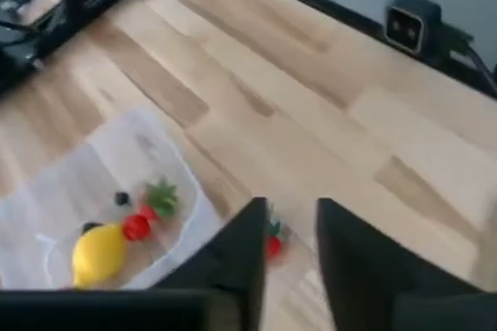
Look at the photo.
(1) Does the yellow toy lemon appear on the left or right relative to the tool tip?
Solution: Left, judging by the image.
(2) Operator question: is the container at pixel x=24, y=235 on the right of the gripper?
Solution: no
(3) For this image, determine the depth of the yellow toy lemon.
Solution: Estimated at 331 millimeters.
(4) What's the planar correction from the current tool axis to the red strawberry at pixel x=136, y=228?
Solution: It's 128 millimeters to the left and 127 millimeters down in the gripper's frame.
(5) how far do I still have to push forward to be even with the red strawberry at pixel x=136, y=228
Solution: Roughly 202 millimeters.
